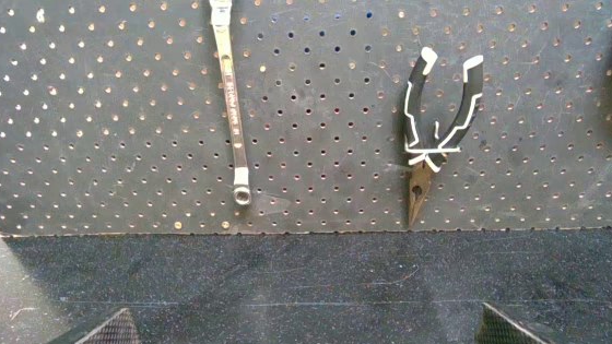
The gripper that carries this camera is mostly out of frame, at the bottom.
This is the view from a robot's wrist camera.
In your own frame, how far and which ways do you need to move to touch the long wrench at pixel <232, 102>?
(a) right 7cm, then up 1cm, then forward 24cm
(b) left 7cm, then up 1cm, then forward 24cm
(b)
Side of the pliers at pixel <421, 147> with respect to the end effector: left or right?
(a) right
(b) left
(a)
Which way is the pegboard at pixel <93, 143> from the fingertips, left or right, and how far?
(a) right 21cm
(b) left 21cm
(b)
